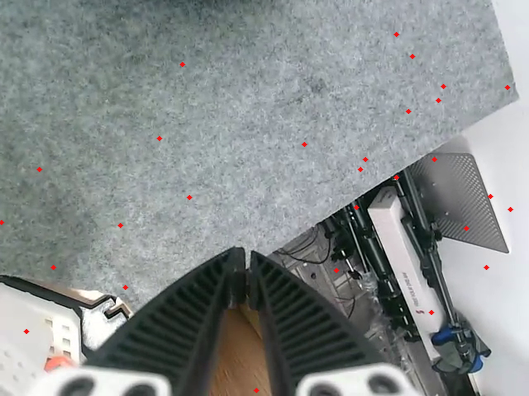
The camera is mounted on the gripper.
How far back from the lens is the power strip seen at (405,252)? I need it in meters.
The depth is 1.102m.
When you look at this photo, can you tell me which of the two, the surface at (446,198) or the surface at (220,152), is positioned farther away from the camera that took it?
The surface at (446,198) is the more distant one.
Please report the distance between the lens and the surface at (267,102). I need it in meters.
Maybe 0.283m.
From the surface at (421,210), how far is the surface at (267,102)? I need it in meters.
Approximately 0.904m.
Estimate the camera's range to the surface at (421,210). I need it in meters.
Around 1.070m.
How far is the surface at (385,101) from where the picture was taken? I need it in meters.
I'd say 0.321m.
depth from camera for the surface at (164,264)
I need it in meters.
0.275m.
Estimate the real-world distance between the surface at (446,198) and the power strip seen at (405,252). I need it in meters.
It's about 0.199m.
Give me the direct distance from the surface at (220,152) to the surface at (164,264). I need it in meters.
Around 0.093m, point to point.
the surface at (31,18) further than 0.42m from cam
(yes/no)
no
